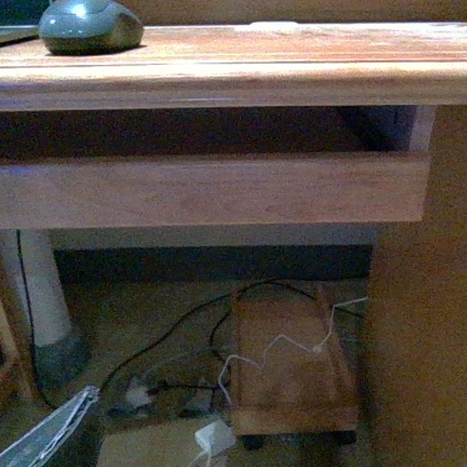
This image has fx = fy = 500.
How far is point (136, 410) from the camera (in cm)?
108.8
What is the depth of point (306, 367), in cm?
108.4
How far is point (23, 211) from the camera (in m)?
0.343
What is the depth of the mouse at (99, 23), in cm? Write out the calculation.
Real span ≈ 7.8 cm
Edges: (39, 23), (140, 23)
Span in pixels = 140 - 39 = 101 px
Depth = focal length * real span / span in pixels = 500 * 7.8 / 101 = 38.6 cm
